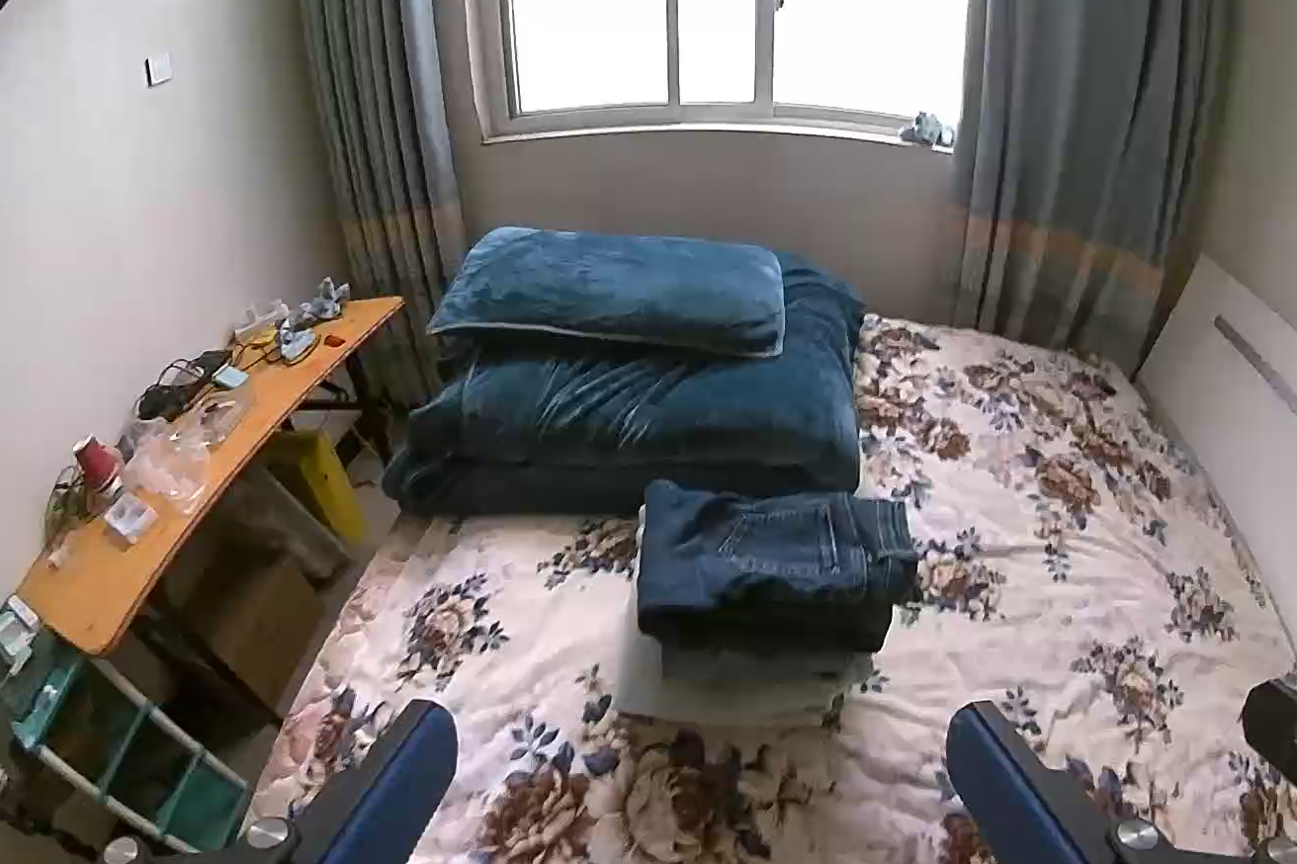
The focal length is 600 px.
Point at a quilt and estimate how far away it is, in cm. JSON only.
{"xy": [635, 419], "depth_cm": 95.1}
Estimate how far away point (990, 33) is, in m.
0.99
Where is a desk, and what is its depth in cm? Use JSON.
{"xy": [199, 488], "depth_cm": 76.8}
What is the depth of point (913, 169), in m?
1.40
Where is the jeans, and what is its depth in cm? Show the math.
Location: (774, 563)
Opposite edges: (639, 557), (916, 577)
Apparent size = sqrt((916 - 639)**2 + (577 - 557)**2) = 278 px
Actual size ~ 28.0 cm
Depth = focal length * actual size / apparent size = 600 * 28.0 / 278 = 60.4 cm
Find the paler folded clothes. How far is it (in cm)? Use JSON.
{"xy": [744, 692], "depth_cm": 63.0}
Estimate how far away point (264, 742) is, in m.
1.05
